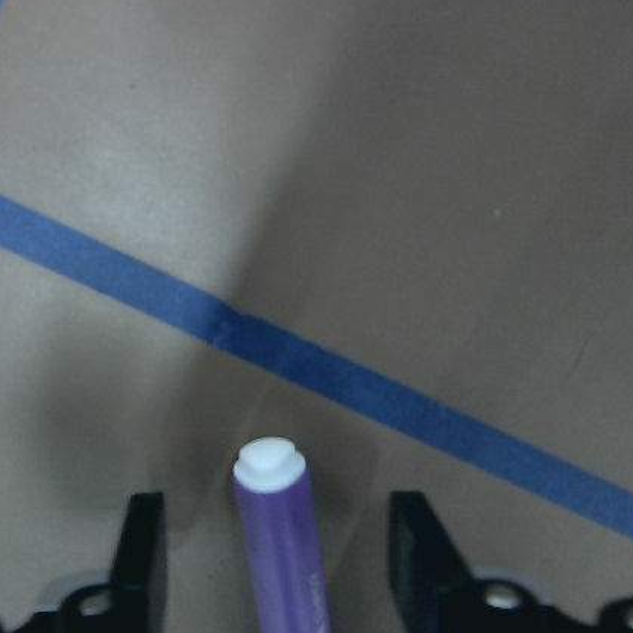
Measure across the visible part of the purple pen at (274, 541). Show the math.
Physical size ≈ 1.5 cm
Endpoints: (246, 546), (316, 536)
Size in pixels = sqrt((316 - 246)^2 + (546 - 536)^2) = 71 px
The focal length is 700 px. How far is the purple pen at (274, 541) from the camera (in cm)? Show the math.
Depth = focal length * physical size / size in pixels = 700 * 1.5 / 71 = 14.8 cm
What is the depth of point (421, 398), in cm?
14.7
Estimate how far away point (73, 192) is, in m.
0.137
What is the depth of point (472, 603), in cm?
10.9
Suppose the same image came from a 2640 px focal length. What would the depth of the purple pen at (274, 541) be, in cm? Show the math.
Depth = focal length * physical size / size in pixels = 2640 * 1.5 / 71 = 55.8 cm
